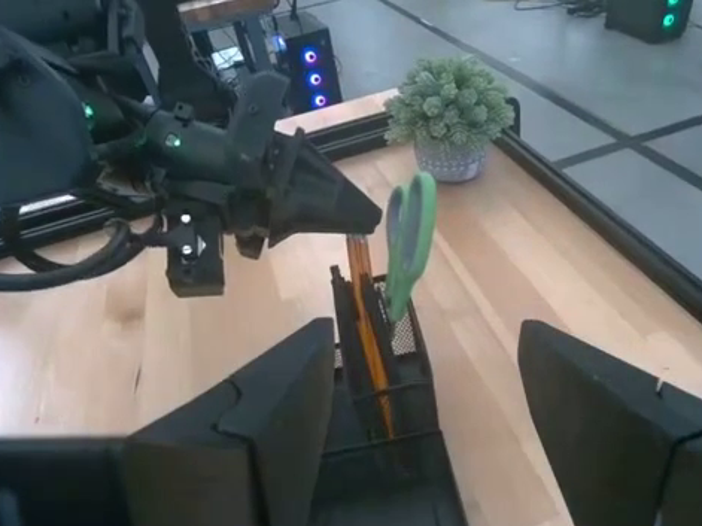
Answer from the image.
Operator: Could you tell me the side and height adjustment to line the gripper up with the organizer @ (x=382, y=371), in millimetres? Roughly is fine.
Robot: Left by 15 millimetres, down by 135 millimetres
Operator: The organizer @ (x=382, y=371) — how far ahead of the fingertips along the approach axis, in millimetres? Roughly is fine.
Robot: 201 millimetres
